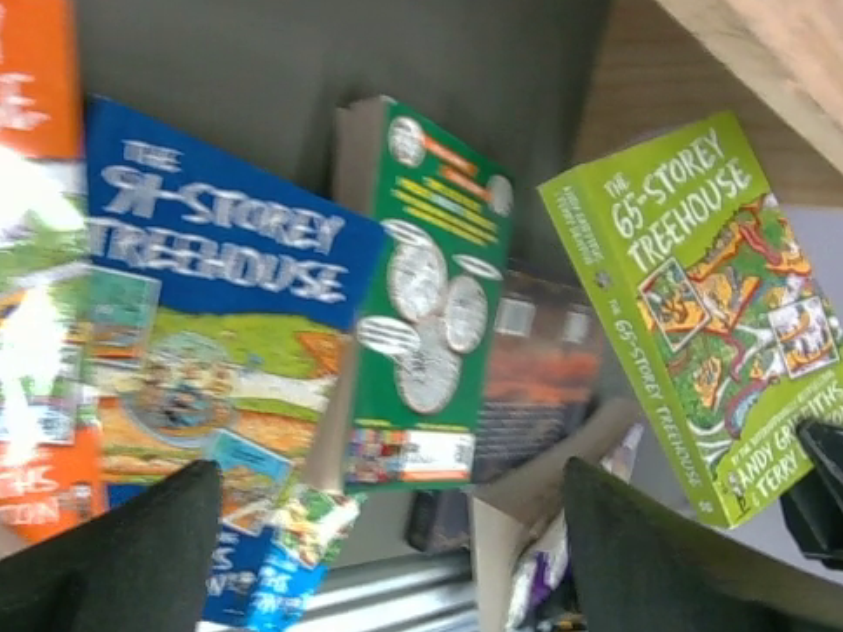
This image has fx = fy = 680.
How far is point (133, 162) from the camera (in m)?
0.270
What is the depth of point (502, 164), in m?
0.449
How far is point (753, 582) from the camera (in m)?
0.079
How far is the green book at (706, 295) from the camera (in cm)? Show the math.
True size ≈ 19.9 cm
Opposite edges: (633, 148), (799, 480)
Apparent size = √((799 − 633)² + (480 − 148)²) = 371 px
Distance = focal length × true size / apparent size = 680 × 19.9 / 371 = 36.5 cm
